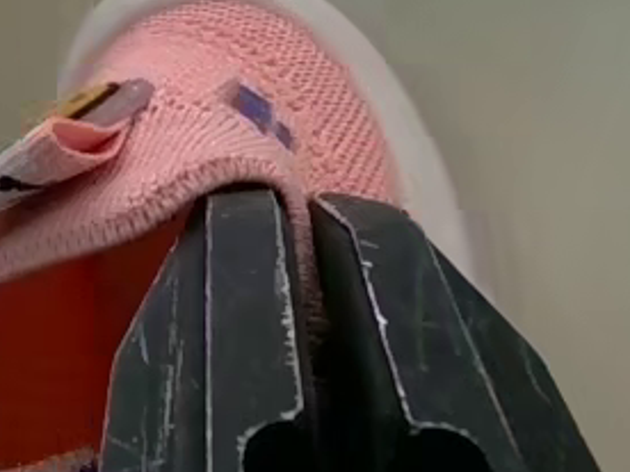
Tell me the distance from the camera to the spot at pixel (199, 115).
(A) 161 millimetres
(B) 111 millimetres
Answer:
B
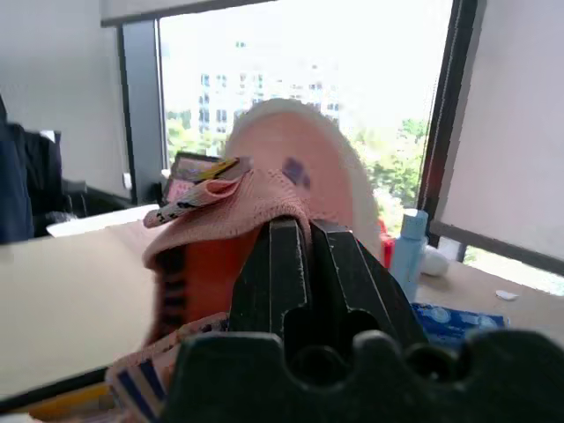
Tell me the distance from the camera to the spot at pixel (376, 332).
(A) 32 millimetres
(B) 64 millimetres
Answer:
B
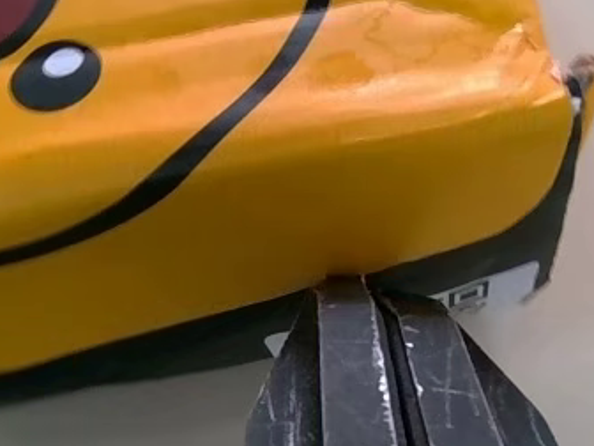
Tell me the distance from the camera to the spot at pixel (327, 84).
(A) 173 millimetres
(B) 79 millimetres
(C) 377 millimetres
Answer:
B
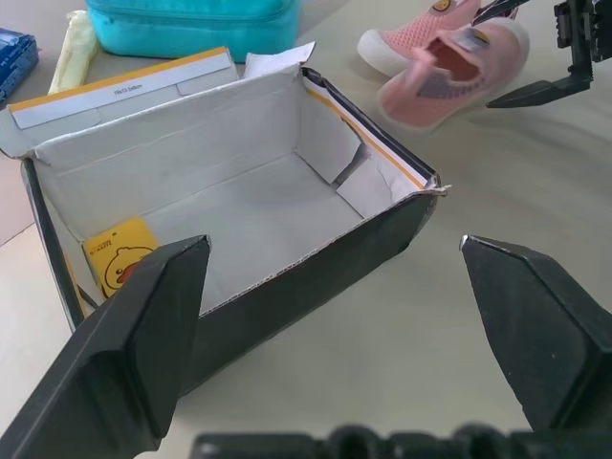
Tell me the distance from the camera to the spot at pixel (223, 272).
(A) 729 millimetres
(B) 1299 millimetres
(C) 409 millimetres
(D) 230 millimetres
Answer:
D
